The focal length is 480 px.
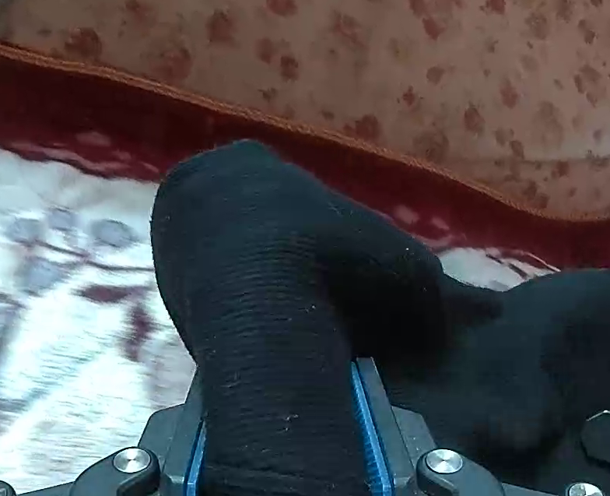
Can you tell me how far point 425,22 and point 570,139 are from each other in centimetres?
23.5

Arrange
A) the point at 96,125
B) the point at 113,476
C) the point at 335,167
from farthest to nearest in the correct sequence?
the point at 335,167 → the point at 96,125 → the point at 113,476

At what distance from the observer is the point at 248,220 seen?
11.4 centimetres

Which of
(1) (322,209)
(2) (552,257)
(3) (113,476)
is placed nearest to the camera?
(3) (113,476)

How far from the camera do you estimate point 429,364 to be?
150 millimetres

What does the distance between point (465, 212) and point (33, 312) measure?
0.395 metres

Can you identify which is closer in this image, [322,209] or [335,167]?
[322,209]

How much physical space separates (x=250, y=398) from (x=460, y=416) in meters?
0.080

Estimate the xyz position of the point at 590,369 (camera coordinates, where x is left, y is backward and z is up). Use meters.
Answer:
(-0.113, -0.160, -0.047)

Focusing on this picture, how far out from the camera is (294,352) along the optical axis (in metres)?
0.098

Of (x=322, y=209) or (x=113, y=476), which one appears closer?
(x=113, y=476)

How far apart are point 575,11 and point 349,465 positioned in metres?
0.617

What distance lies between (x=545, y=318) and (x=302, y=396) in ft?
0.390

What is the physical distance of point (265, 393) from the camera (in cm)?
9.1

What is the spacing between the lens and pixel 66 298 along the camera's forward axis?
8.21 inches

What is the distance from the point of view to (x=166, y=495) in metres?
0.073

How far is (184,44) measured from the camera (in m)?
0.365

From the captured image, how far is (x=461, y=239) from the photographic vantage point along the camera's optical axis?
405mm

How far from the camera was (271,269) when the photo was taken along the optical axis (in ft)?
0.351

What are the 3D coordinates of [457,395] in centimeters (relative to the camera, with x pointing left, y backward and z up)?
(-5.0, -14.4, -4.7)

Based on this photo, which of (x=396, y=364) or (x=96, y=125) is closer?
(x=396, y=364)

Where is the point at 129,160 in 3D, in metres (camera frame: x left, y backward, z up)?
(0.129, -0.334, 0.065)
